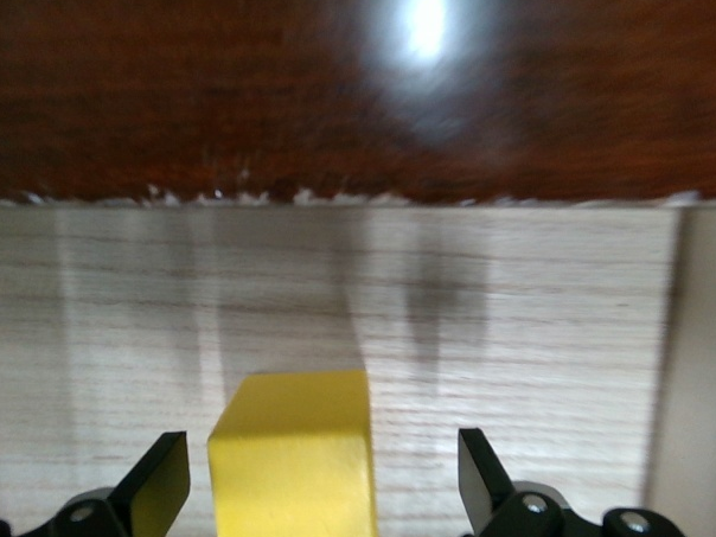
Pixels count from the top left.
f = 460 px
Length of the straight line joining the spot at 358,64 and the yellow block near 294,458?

Roughly 102 millimetres.

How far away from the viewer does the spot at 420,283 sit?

That's 174 millimetres.

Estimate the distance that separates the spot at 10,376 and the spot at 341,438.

I get 142 millimetres.

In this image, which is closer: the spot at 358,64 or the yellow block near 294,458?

The spot at 358,64 is nearer the lens.

